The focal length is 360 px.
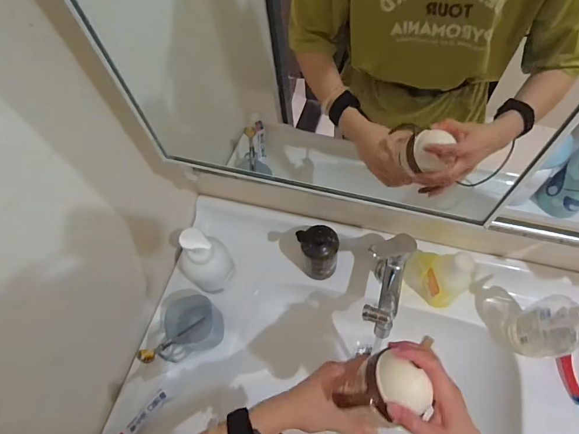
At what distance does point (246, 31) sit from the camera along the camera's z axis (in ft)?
2.66

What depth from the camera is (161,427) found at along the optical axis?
0.60 meters

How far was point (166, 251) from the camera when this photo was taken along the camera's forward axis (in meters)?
0.68

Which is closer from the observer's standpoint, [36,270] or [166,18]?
[36,270]

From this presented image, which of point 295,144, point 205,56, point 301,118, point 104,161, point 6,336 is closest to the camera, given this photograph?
point 6,336

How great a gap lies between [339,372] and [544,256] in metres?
0.44

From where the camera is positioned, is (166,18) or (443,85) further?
(443,85)

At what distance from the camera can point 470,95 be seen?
70.7cm

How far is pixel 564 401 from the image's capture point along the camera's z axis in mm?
551

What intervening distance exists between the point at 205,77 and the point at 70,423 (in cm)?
64.4

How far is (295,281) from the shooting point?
701mm

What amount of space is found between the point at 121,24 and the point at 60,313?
377 mm

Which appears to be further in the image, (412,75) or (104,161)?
(412,75)

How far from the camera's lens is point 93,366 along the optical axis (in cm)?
57.4

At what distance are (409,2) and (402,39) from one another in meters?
0.06

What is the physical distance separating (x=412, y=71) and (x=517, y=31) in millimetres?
175

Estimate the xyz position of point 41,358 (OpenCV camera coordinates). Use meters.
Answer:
(-0.317, 0.182, 0.489)

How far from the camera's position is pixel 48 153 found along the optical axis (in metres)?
0.42

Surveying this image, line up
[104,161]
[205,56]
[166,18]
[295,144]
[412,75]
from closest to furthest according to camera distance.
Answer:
[166,18]
[104,161]
[412,75]
[205,56]
[295,144]

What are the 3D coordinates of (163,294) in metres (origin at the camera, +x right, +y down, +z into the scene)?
(-0.231, 0.145, 0.688)

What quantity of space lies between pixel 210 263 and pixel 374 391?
334 millimetres

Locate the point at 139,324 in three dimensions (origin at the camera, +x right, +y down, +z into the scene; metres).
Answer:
(-0.259, 0.188, 0.648)

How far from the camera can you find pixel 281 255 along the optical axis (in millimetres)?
724
